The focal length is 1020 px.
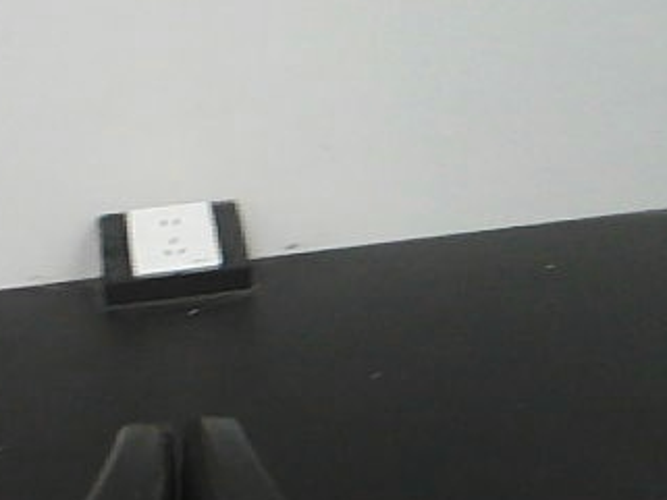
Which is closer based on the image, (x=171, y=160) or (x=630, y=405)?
(x=630, y=405)

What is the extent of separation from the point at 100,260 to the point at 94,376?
191 mm

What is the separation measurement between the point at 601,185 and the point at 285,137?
0.347m

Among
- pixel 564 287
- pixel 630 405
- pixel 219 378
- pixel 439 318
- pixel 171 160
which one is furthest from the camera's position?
pixel 171 160

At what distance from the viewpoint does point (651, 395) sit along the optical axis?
0.756 metres

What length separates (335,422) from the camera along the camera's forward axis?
2.390ft

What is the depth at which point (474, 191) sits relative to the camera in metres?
1.109

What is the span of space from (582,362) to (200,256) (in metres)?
0.363

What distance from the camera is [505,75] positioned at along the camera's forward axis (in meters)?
1.076

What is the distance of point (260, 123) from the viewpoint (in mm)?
1031

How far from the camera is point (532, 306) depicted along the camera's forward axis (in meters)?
0.919

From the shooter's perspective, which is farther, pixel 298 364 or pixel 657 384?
pixel 298 364

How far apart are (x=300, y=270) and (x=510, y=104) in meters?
0.279

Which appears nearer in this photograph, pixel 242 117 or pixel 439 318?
pixel 439 318

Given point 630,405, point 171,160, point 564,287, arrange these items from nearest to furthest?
point 630,405 < point 564,287 < point 171,160

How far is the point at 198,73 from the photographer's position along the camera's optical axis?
100.0 centimetres

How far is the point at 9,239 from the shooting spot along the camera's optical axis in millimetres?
1006

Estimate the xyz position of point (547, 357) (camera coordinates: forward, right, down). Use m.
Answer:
(0.817, 0.161, 0.083)

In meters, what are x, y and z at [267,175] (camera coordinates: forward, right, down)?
(1.050, -0.068, -0.077)

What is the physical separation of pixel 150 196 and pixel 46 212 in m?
0.108

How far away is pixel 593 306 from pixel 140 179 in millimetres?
442

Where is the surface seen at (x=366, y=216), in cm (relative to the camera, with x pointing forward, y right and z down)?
(109.0, 3.4, -3.5)

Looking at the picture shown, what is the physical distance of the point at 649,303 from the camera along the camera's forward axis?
0.913 m
